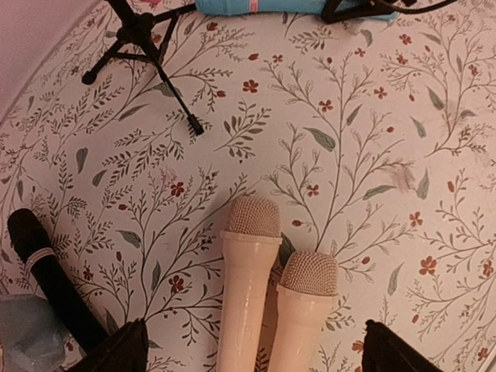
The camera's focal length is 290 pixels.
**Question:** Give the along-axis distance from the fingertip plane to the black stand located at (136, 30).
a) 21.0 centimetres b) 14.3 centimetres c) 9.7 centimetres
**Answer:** a) 21.0 centimetres

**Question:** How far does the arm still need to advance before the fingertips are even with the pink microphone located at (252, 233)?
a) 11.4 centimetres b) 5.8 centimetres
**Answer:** a) 11.4 centimetres

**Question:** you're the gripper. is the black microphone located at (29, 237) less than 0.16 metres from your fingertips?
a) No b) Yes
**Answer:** a) No

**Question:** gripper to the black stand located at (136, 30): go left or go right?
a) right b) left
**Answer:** b) left

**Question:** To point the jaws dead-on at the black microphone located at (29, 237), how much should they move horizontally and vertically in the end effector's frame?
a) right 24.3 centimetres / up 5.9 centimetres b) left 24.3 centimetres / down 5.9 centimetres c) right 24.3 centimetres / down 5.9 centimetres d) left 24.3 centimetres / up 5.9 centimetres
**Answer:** b) left 24.3 centimetres / down 5.9 centimetres

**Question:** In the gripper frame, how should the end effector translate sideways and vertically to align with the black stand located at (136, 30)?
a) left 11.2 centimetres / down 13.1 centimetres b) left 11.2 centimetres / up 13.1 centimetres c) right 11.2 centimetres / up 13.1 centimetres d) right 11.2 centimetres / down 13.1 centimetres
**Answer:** b) left 11.2 centimetres / up 13.1 centimetres

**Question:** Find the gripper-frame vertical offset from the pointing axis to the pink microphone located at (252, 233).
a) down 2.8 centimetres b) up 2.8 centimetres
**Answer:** a) down 2.8 centimetres

